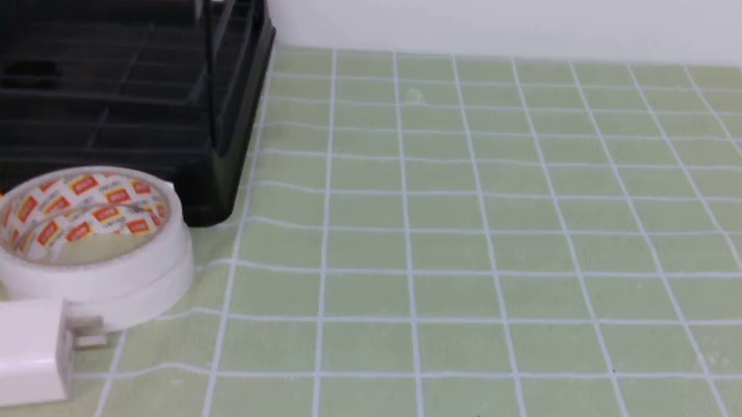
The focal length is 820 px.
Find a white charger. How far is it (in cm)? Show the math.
Pixel: (35, 352)
Endpoints: (53, 300), (53, 401)
Size in pixels = 401 - 300 = 101 px
Physical size ≈ 4.3 cm
Depth = focal length × physical size / size in pixels = 820 × 4.3 / 101 = 34.9 cm
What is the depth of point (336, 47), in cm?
62.6
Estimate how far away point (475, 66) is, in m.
0.600
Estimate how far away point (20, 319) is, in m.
0.350
